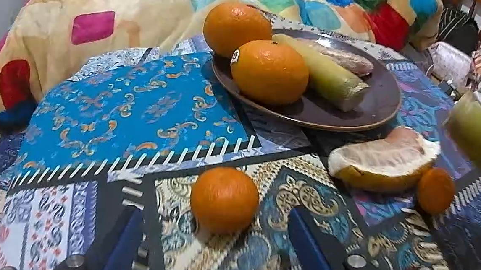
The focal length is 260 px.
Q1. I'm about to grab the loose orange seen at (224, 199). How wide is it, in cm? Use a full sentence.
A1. For the loose orange seen at (224, 199), the width is 3.6 cm.

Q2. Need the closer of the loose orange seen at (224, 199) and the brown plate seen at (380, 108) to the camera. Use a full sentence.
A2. In the comparison between the loose orange seen at (224, 199) and the brown plate seen at (380, 108), the closer to the camera is the loose orange.

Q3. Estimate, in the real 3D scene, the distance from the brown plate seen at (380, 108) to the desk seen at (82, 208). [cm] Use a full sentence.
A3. Between the brown plate seen at (380, 108) and the desk seen at (82, 208), the distance is 25.3 cm.

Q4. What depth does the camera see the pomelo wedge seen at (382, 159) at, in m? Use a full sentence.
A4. Seen from the camera, the pomelo wedge seen at (382, 159) lies at a depth of 0.152 m.

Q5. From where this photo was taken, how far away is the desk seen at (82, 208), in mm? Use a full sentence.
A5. Measured from the camera, the desk seen at (82, 208) is 147 mm away.

